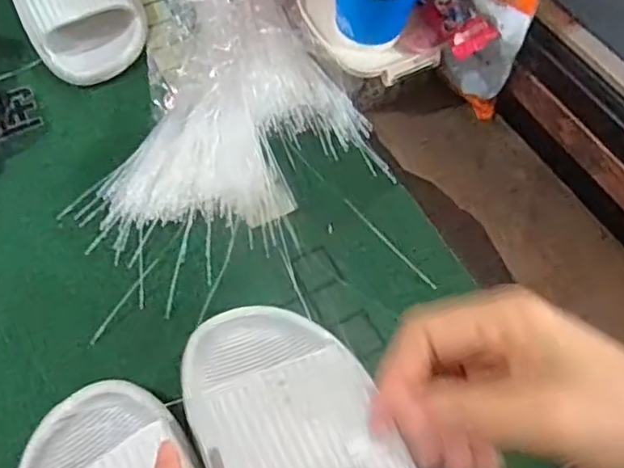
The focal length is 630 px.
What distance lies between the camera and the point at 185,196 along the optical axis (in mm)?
454

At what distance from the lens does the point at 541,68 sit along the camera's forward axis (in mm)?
486

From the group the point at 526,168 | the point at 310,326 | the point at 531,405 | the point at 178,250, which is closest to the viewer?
the point at 531,405

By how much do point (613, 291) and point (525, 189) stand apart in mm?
97

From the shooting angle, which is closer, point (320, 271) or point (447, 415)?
point (447, 415)

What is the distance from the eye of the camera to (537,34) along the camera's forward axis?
47.6 centimetres

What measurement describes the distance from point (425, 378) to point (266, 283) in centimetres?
20.5

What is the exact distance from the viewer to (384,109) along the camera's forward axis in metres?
0.532

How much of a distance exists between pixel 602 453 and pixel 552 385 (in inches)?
1.07

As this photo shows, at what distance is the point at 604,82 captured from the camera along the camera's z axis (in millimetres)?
447

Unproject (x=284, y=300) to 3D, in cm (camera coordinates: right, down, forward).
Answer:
(-2.1, 4.5, 43.9)

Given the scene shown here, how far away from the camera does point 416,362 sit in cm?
25.8

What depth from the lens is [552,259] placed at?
18.66 inches

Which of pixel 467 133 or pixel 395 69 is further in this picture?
pixel 467 133

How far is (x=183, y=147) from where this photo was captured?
46.7 centimetres

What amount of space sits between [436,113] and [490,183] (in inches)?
3.06

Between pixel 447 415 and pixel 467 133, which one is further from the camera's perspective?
pixel 467 133

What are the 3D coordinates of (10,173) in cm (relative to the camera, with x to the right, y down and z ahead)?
(-24.4, -4.9, 48.3)

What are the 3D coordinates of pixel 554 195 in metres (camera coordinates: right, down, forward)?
(0.187, -0.032, 0.510)

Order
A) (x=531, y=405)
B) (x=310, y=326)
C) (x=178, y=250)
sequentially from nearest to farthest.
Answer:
(x=531, y=405) < (x=310, y=326) < (x=178, y=250)

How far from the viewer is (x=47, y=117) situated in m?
0.523

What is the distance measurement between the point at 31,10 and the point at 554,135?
1.480 feet

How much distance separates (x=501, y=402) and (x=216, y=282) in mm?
238
